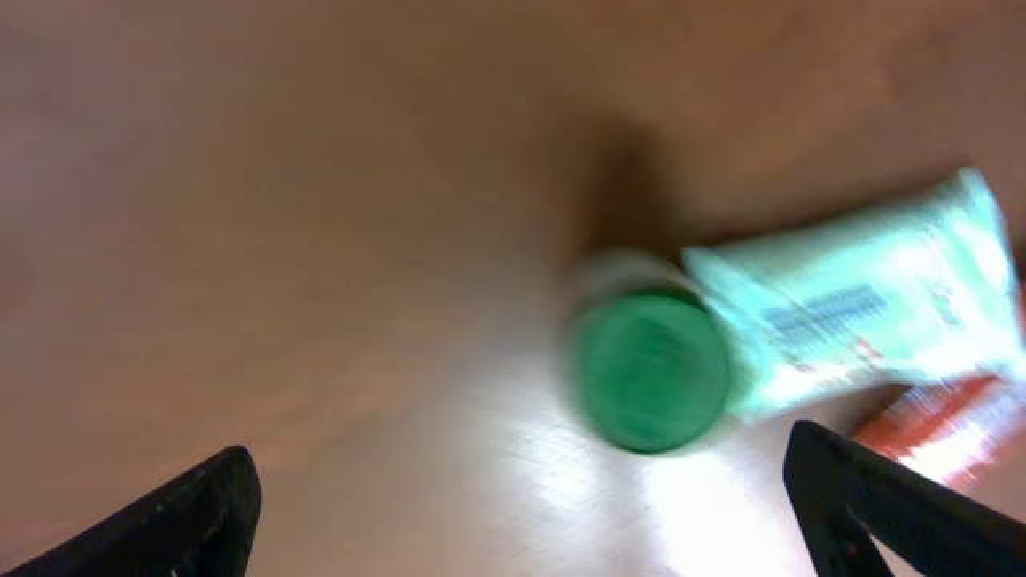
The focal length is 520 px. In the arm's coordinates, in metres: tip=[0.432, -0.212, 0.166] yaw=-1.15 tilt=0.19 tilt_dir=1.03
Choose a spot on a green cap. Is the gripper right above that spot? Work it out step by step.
Green cap: pixel (653, 363)
Spot straight below the gripper: (548, 261)
Offset right in the picture: about 0.042 m
Offset up in the picture: about -0.019 m
Picture right, in the arm's axes = (cos(yaw), sin(yaw)) = (cos(-1.15), sin(-1.15)) = (0.408, -0.913)
Picture up, in the arm's axes = (-sin(yaw), cos(yaw)) = (0.913, 0.408)
Move = offset right * picture right + offset up * picture up = 0.042 * (0.408, -0.913) + (-0.019) * (0.913, 0.408) = (0.000, -0.046) m
Target = tip + move = (0.432, -0.212) + (0.000, -0.046) = (0.432, -0.258) m
Distance to move = sqrt(0.000^2 + (-0.046)^2) = 0.046 m
Lined up (within 0.02 m)? 0.046 >= 0.02, so no
